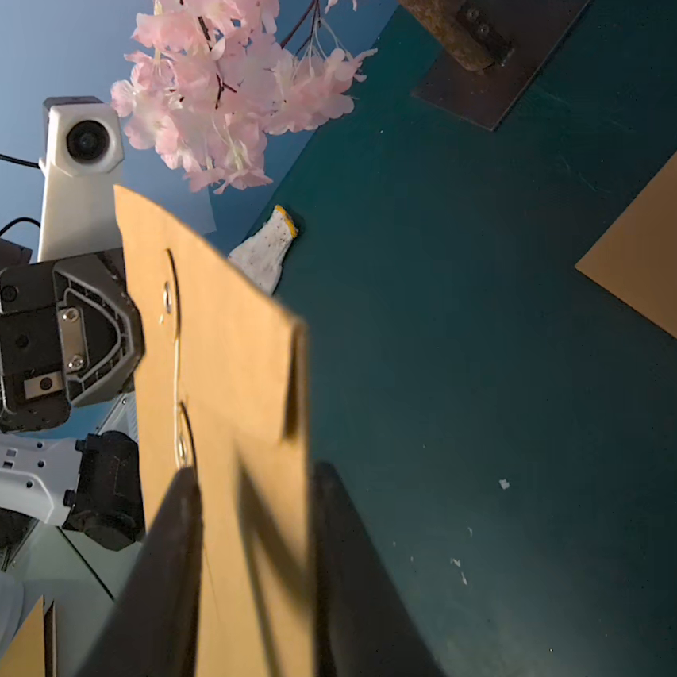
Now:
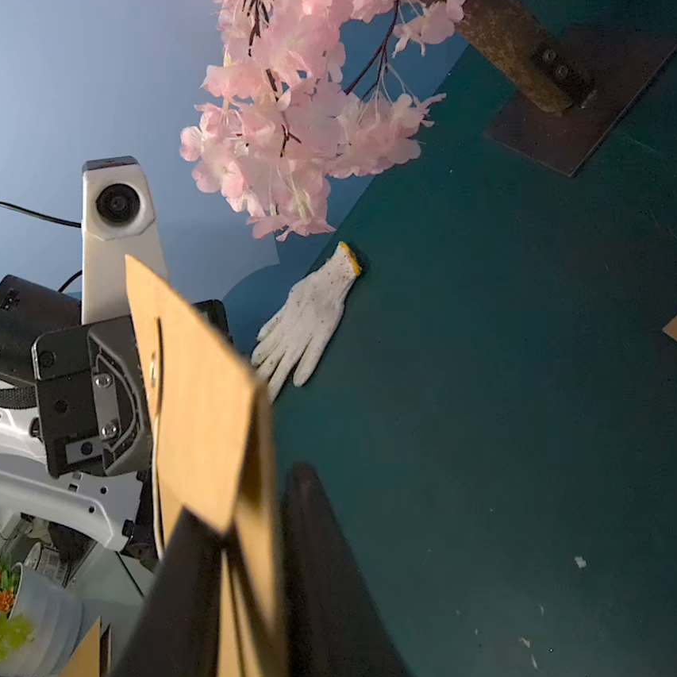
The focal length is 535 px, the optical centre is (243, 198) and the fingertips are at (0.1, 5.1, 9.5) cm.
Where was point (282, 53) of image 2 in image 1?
[215, 0]
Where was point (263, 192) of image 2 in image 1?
[198, 147]
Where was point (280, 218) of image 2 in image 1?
[216, 172]
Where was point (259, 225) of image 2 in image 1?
[196, 179]
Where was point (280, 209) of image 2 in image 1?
[216, 163]
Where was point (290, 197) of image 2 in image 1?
[226, 150]
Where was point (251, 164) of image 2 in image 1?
[186, 118]
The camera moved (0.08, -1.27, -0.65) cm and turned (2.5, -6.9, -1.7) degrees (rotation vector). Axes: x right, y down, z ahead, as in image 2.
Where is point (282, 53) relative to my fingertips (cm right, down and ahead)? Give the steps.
In image 1: (215, 0)
Lens distortion: small, but non-square pixels can throw off triangulation
Estimated depth: about 32.1 cm
Right of the camera: about 2.4 cm
Down from the camera: about -8.1 cm
Offset = (right, down, depth) - fingertips = (2.4, -8.1, 32.1) - (0.1, 5.1, 9.5) = (2.3, -13.2, 22.6) cm
Would closing now pinch that exact spot? no
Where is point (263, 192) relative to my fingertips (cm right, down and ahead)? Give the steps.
In image 1: (198, 147)
Lens distortion: small, but non-square pixels can throw off triangulation
Estimated depth: about 35.4 cm
Right of the camera = (x - centre x) * depth / focal length = (263 - 243) * 35.4 / 535 = 1.3 cm
Down from the camera = (y - centre y) * depth / focal length = (192 - 198) * 35.4 / 535 = -0.4 cm
Offset = (right, down, depth) - fingertips = (1.3, -0.4, 35.4) - (0.1, 5.1, 9.5) = (1.2, -5.5, 25.9) cm
Would closing now pinch that exact spot? no
